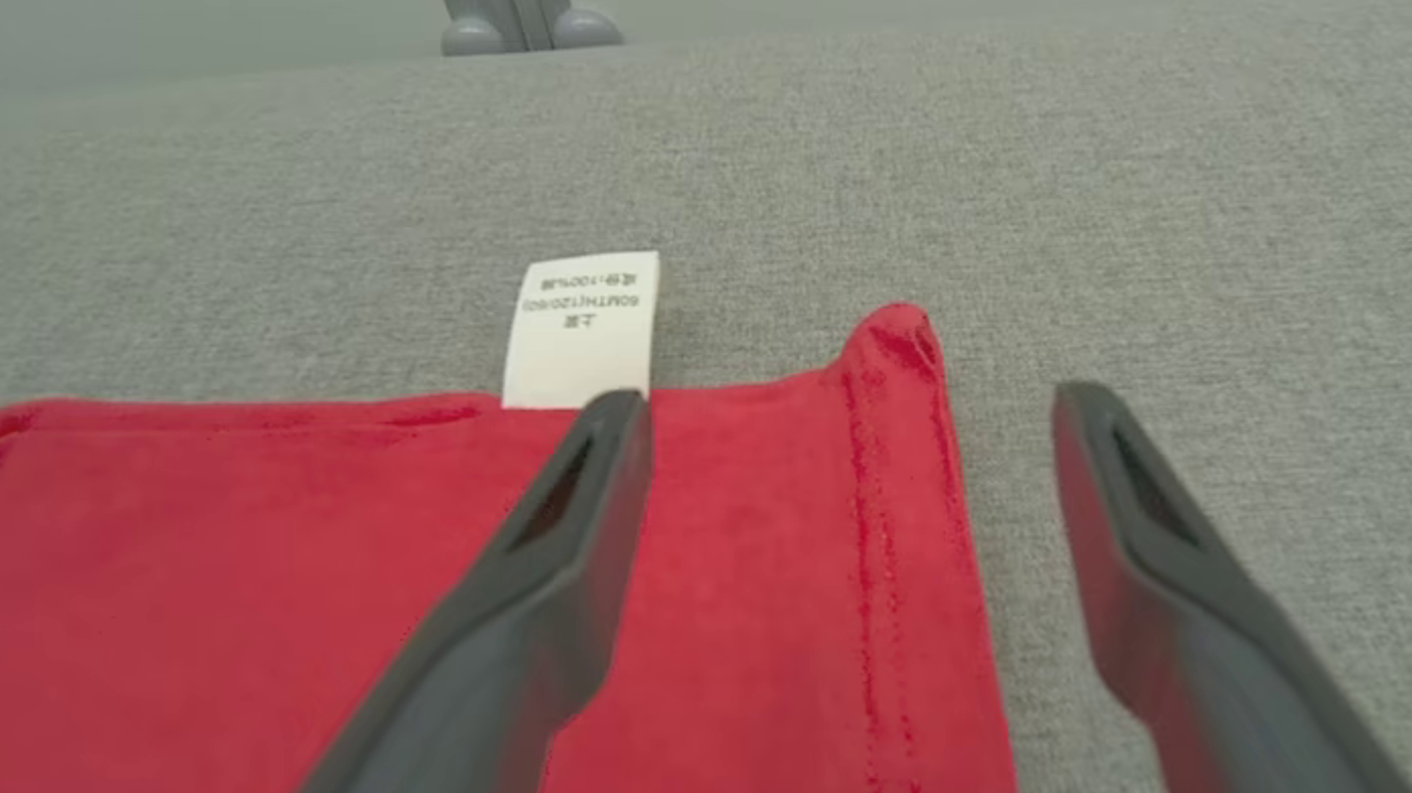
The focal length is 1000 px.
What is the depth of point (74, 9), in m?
0.59
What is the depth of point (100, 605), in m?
0.16
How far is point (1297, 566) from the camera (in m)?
0.16
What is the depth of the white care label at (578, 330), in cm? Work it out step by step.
Physical size: about 2.6 cm
Edge pixels: (510, 330), (652, 330)
Apparent size = 652 - 510 = 142 px
Depth = focal length * physical size / apparent size = 1000 * 2.6 / 142 = 18.3 cm
